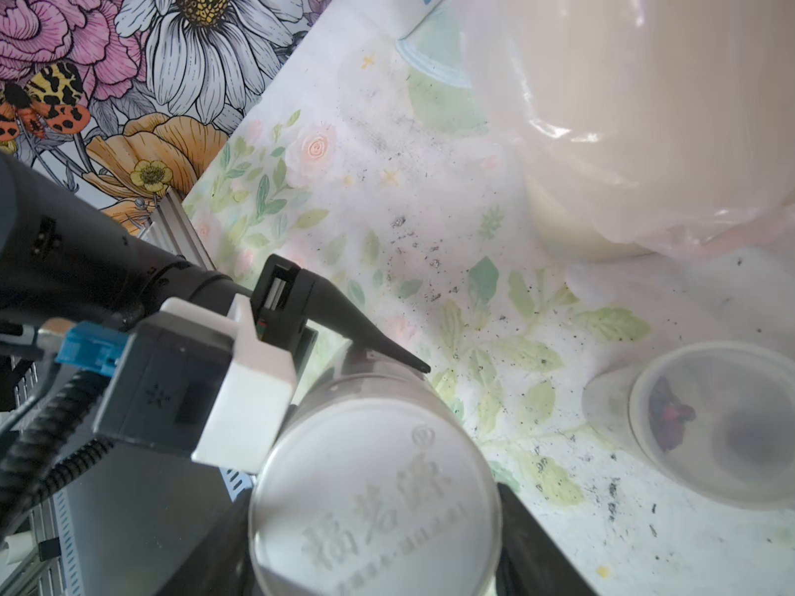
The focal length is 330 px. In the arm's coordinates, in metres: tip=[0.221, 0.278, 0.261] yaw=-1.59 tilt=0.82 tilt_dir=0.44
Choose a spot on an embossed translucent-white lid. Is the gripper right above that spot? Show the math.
Embossed translucent-white lid: pixel (376, 494)
Where the gripper would land: (373, 501)
Offset right in the picture ≈ 0.007 m
Offset up in the picture ≈ 0.005 m
Picture right, in the arm's axes = (cos(yaw), sin(yaw)) = (cos(-1.59), sin(-1.59)) = (-0.019, -1.000)
Picture up, in the arm's axes = (-sin(yaw), cos(yaw)) = (1.000, -0.019)
Move = offset right × picture right + offset up × picture up = 0.007 × (-0.019, -1.000) + 0.005 × (1.000, -0.019) = (0.005, -0.007) m
Goal = tip + move = (0.221, 0.278) + (0.005, -0.007) = (0.226, 0.271) m
Distance to move = √(0.005² + (-0.007)²) = 0.009 m
Lined up (within 0.02 m)? 0.009 < 0.02, so yes
